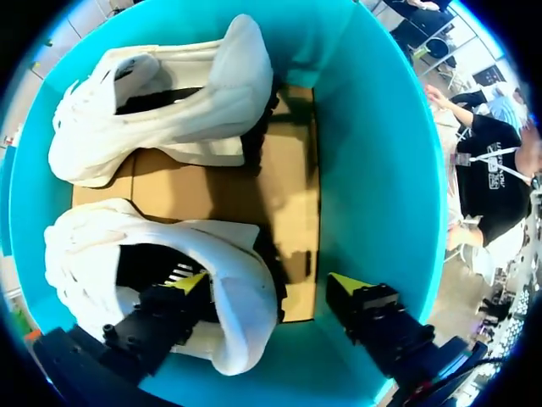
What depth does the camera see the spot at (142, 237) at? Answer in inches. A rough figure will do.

3 inches

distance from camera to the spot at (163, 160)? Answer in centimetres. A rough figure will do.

16 centimetres

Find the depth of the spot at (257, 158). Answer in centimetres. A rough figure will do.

18 centimetres

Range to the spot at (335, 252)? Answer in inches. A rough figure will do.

6 inches

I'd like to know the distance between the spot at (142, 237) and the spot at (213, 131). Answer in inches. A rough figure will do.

3 inches

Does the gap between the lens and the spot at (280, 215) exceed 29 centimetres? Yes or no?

no

